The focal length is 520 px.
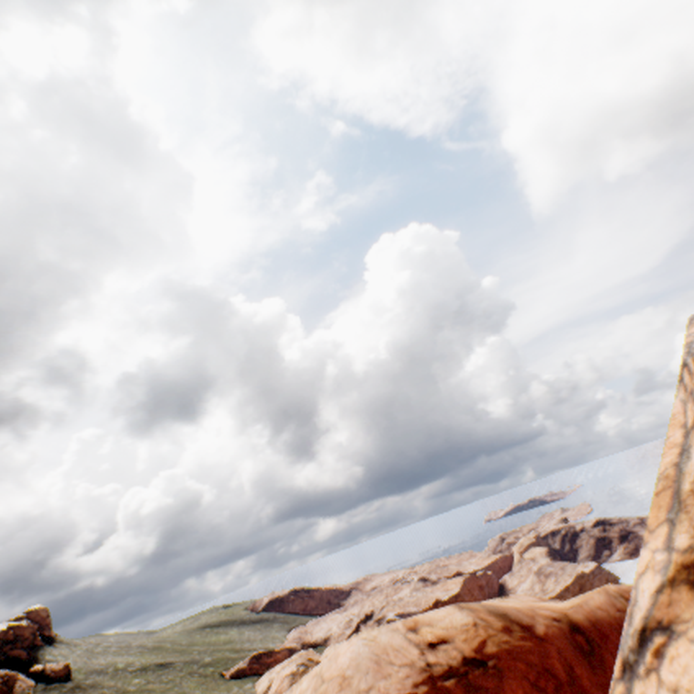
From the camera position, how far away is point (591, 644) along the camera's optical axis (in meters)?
13.9

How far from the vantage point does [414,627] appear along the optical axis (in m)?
14.0

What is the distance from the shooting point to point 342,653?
1391cm

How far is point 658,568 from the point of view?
7.55 metres

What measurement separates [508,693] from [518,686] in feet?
0.90

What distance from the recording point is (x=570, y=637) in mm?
13798

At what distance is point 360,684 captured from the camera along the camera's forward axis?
12.8 meters

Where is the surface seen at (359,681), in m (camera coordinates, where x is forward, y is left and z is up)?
(12.91, -0.29, -8.09)

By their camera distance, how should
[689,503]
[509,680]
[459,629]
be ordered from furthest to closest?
[459,629] → [509,680] → [689,503]

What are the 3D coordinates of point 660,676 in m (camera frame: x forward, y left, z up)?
(6.70, -3.92, -4.12)

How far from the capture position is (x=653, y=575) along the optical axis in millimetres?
7597

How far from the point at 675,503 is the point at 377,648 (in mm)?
8997

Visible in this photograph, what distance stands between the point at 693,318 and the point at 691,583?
597 cm

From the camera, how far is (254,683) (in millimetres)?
79899

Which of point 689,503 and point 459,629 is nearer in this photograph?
point 689,503

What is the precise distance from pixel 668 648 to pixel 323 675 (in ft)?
31.2

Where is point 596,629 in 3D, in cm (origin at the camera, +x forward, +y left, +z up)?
(1432, -668, -755)

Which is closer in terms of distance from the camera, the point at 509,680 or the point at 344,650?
the point at 509,680

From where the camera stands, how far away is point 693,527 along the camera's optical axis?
7.22 meters

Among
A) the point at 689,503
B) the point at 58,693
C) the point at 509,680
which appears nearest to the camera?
the point at 689,503

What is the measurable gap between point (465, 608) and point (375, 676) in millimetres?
2964

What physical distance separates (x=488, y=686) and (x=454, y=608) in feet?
8.27

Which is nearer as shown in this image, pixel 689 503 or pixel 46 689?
pixel 689 503
